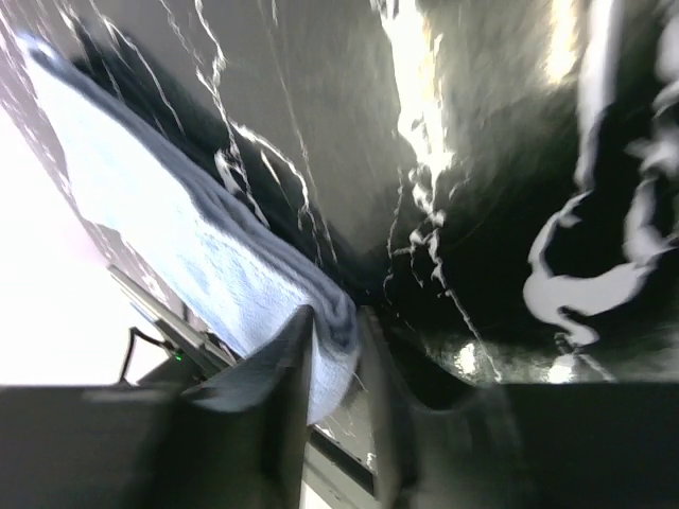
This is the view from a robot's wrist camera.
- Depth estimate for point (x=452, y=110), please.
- 3.2 inches.
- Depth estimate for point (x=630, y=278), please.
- 3.0 inches.
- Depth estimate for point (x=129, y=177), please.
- 7.7 inches.
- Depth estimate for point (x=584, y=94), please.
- 2.5 inches.
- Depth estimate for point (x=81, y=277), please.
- 25.6 inches.
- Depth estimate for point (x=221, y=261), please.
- 7.0 inches.
